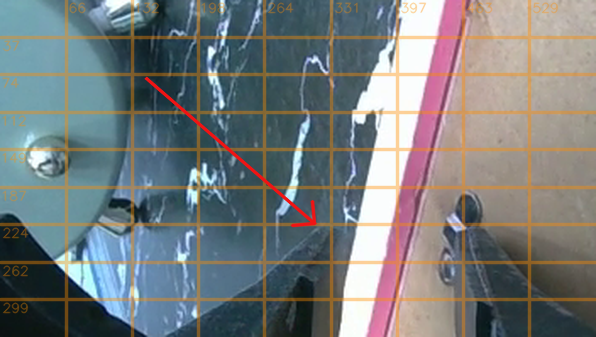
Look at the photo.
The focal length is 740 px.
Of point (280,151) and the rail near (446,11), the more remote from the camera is point (280,151).
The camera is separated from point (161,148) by 0.44 metres.
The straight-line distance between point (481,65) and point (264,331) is 0.08 metres.
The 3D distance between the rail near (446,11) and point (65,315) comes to 0.14 metres.
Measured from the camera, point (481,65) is 0.15 metres away.
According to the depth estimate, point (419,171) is 0.17 metres from the camera.
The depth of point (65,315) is 0.22 metres.
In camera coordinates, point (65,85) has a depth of 0.40 metres.
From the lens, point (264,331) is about 0.09 metres away.
